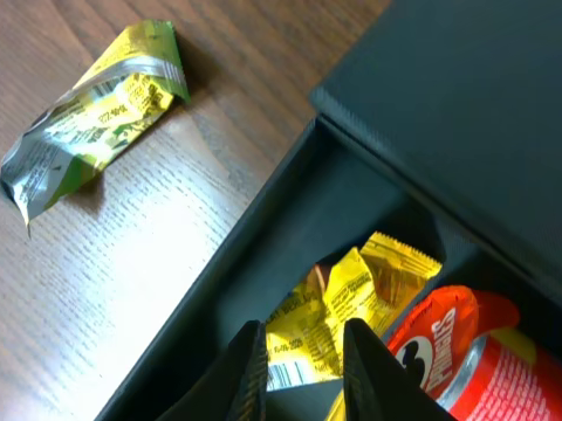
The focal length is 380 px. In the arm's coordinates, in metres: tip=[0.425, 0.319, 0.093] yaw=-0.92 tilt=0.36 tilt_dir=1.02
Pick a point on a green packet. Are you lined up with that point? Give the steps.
Green packet: at (107, 110)
Going straight down, the gripper lands at: (326, 263)
Error right in the image ≈ -0.097 m
Error up in the image ≈ 0.071 m
Image right, in the arm's axes = (cos(yaw), sin(yaw)) = (cos(-0.92), sin(-0.92)) = (0.606, -0.796)
Image up, in the arm's axes = (-sin(yaw), cos(yaw)) = (0.796, 0.606)
Move = error right * image right + error up * image up = -0.097 * (0.606, -0.796) + 0.071 * (0.796, 0.606) = (-0.002, 0.120) m
New position = tip + move = (0.425, 0.319) + (-0.002, 0.120) = (0.423, 0.439) m
Length of the move = sqrt((-0.002)^2 + 0.120^2) = 0.120 m
Lined up (within 0.02 m)? 0.120 >= 0.02, so no
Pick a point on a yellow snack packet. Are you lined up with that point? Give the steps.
Yellow snack packet: at (379, 275)
Going straight down, the gripper lands at: (326, 263)
Error right in the image ≈ 0.024 m
Error up in the image ≈ 0.000 m
Image right, in the arm's axes = (cos(yaw), sin(yaw)) = (cos(-0.92), sin(-0.92)) = (0.606, -0.796)
Image up, in the arm's axes = (-sin(yaw), cos(yaw)) = (0.796, 0.606)
Move = error right * image right + error up * image up = 0.024 * (0.606, -0.796) + 0.000 * (0.796, 0.606) = (0.015, -0.019) m
New position = tip + move = (0.425, 0.319) + (0.015, -0.019) = (0.440, 0.300) m
Length of the move = sqrt(0.015^2 + (-0.019)^2) = 0.024 m
Lined up (within 0.02 m)? 0.024 >= 0.02, so no
